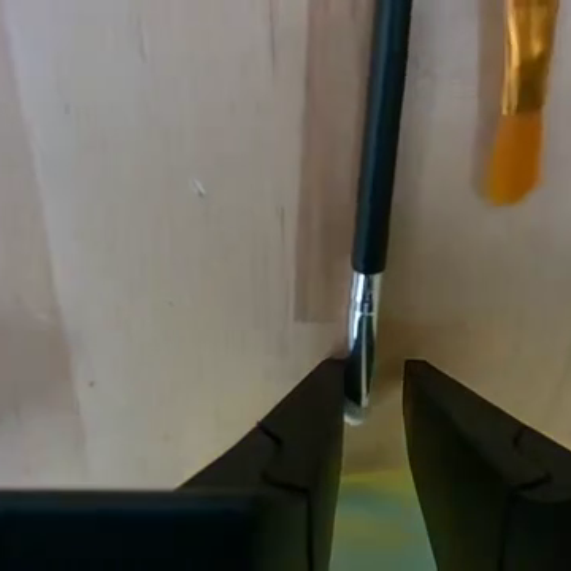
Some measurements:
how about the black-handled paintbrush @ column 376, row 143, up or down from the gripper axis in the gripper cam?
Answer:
up
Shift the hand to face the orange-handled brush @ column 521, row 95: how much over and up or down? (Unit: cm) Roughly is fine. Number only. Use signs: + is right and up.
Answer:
[2, 6]
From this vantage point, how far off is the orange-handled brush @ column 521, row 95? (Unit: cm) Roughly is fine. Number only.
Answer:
8
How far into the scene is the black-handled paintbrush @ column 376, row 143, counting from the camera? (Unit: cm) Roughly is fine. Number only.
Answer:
8
